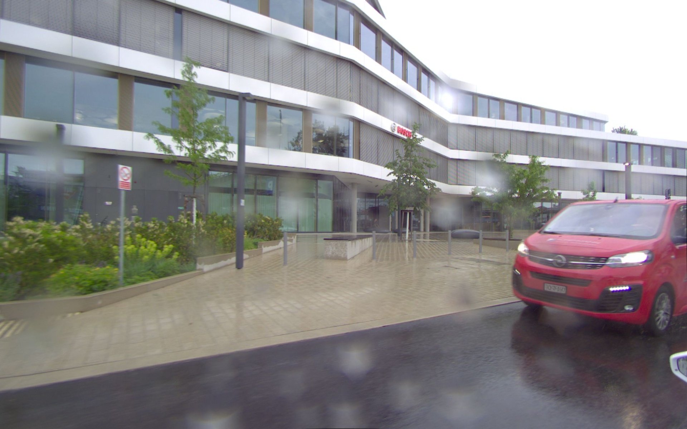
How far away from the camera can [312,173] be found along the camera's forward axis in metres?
27.5

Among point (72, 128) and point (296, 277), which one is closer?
point (296, 277)

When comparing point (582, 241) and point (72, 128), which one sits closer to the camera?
point (582, 241)

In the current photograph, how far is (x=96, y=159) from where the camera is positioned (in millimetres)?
20072

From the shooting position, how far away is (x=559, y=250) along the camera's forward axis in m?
5.37

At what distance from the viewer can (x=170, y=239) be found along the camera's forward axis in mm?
9730

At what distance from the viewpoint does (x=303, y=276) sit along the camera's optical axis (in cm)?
805

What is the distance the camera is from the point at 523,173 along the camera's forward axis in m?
22.6

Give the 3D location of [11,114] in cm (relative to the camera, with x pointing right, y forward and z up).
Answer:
(-1648, 1738, 485)

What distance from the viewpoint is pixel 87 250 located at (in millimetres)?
8739

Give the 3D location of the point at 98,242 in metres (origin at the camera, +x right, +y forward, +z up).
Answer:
(-6.33, 8.99, -0.62)

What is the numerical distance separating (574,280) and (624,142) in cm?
6218

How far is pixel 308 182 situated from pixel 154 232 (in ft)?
86.2

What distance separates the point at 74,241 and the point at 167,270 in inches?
71.9

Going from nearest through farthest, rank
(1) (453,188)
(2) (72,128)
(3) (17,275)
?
1. (3) (17,275)
2. (2) (72,128)
3. (1) (453,188)

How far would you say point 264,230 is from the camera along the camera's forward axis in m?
14.5

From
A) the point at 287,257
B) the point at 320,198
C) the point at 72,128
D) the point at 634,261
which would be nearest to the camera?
the point at 634,261

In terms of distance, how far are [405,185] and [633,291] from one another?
58.9 ft

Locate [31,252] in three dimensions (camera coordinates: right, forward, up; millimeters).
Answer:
(-5816, 6513, -632)

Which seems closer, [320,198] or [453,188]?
[453,188]

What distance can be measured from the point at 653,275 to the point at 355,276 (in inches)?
205

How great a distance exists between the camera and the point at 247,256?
1140cm

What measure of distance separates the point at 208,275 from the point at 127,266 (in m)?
1.86
